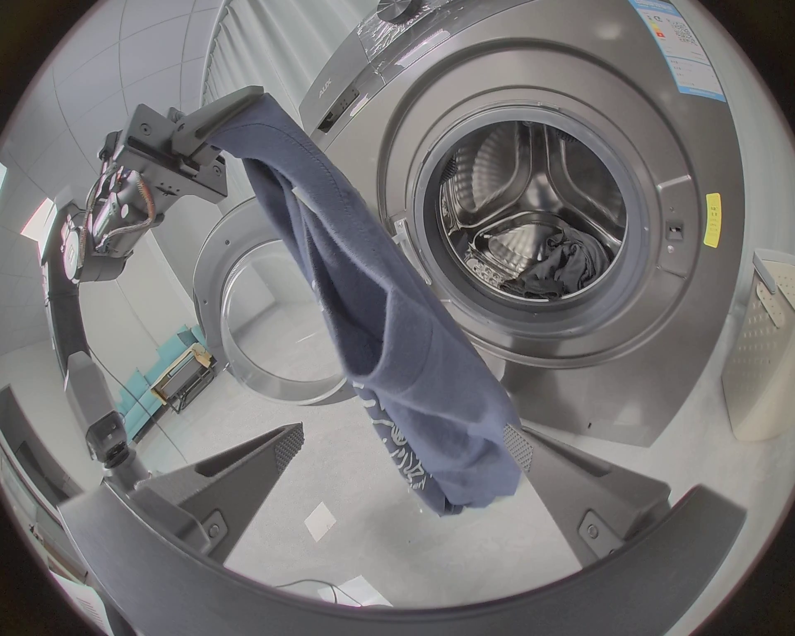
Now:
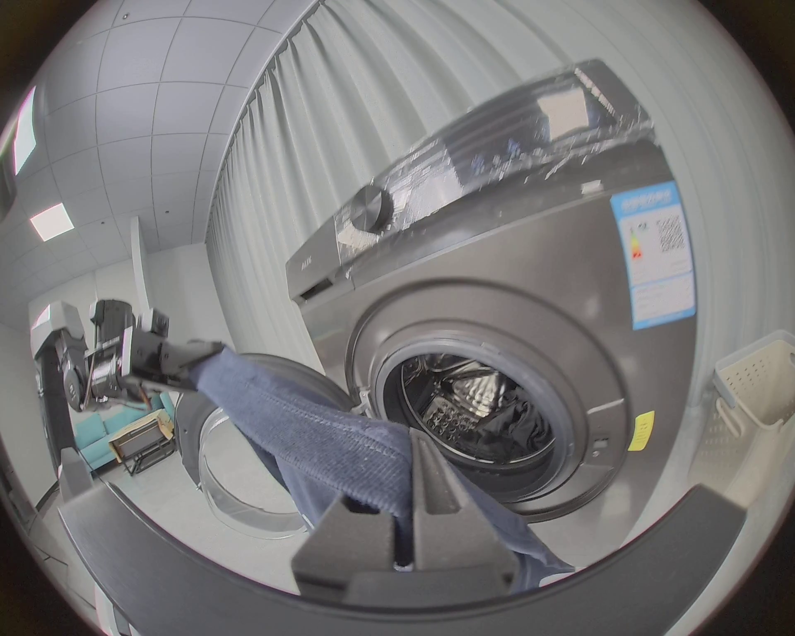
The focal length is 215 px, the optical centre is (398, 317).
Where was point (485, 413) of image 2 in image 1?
[525, 266]
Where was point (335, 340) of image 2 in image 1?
[362, 163]
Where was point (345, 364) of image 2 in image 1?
[376, 184]
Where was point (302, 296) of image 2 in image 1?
[321, 128]
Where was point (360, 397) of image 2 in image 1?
[394, 227]
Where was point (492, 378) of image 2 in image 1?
[532, 228]
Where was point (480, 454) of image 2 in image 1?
[530, 289]
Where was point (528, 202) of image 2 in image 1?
out of view
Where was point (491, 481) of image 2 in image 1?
[545, 316]
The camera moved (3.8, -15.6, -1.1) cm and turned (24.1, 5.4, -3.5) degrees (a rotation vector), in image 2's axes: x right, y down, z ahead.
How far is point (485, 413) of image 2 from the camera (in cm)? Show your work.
Match in image 1: (525, 266)
Lens distortion: too large to triangulate
Depth by eye ≈ 55.2 cm
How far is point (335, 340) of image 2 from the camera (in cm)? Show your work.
Match in image 1: (362, 163)
Lens distortion: too large to triangulate
Depth by eye ≈ 39.3 cm
